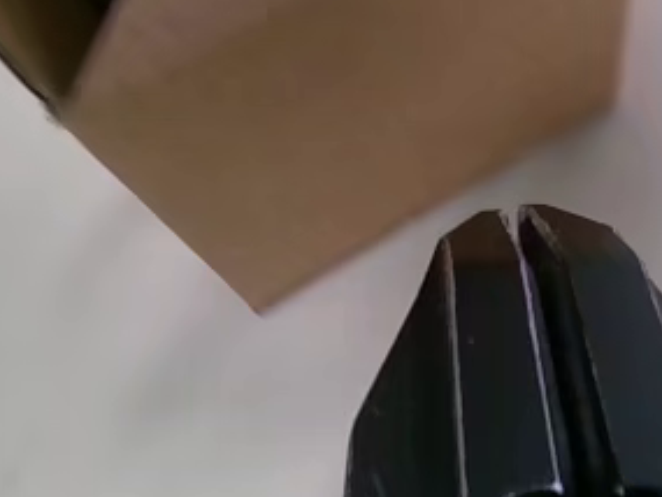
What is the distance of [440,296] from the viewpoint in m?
0.074

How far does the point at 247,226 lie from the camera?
0.115 meters

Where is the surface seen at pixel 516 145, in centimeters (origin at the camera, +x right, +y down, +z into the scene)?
(2.5, -1.4, 12.0)

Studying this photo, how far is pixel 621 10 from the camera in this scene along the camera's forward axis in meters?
0.104

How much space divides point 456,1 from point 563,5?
1.3 cm

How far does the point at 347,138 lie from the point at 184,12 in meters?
0.030

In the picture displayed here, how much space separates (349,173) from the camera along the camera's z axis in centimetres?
11.4

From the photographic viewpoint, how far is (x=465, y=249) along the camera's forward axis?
0.080 metres

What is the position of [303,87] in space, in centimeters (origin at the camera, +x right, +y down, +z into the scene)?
(-0.3, -1.8, 9.9)

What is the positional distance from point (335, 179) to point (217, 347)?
0.032 m

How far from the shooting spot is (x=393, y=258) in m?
0.123

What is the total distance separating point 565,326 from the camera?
2.73 inches

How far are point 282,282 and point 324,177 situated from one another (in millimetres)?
20

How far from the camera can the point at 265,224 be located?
11.6 cm

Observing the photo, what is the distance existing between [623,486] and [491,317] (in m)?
0.017

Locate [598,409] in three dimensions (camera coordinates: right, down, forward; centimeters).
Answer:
(1.9, 1.1, 6.2)

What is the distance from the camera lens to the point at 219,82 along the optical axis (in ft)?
0.307
